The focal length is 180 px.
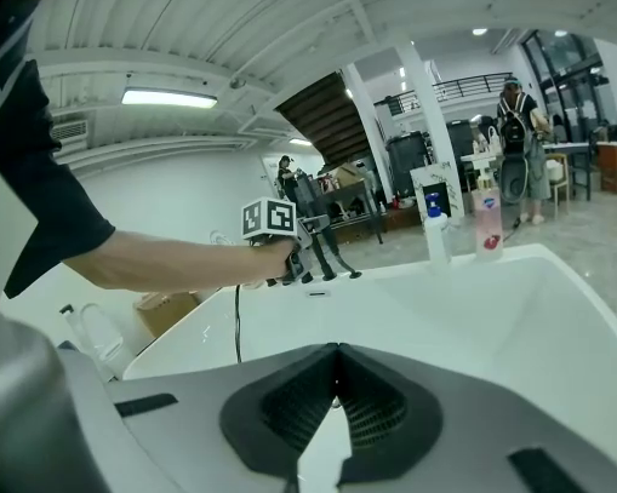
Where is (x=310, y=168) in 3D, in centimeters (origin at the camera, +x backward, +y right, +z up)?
(-587.4, 3.8, 256.8)

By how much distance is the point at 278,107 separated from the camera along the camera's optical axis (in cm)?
293.0

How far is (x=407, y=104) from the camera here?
5650 millimetres

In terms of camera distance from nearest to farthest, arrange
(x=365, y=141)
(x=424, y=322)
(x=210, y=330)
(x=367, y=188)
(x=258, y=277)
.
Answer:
(x=258, y=277) < (x=424, y=322) < (x=210, y=330) < (x=367, y=188) < (x=365, y=141)

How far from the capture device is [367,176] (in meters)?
2.856

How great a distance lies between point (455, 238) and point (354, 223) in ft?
4.140

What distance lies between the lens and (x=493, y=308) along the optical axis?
327mm

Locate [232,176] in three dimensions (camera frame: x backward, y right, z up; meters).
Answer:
(-3.605, -1.581, 1.435)

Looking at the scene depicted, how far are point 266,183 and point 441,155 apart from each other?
3711 millimetres

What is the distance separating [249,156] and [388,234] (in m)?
3.562

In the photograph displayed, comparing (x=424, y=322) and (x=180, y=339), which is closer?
(x=424, y=322)

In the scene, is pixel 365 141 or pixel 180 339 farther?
pixel 365 141

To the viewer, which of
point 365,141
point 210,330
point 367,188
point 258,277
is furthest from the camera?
point 365,141

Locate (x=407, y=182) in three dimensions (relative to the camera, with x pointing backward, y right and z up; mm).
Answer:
(-2346, 1411, 960)

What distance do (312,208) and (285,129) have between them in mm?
4654

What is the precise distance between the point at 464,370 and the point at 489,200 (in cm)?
53.1

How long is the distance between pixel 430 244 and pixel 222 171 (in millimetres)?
3935

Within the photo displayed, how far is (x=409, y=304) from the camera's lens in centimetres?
46.9

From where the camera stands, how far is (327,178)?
2927mm

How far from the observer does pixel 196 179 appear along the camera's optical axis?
2.982 meters

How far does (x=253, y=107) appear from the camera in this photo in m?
2.890

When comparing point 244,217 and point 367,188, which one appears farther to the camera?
point 367,188

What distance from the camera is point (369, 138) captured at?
2477 millimetres
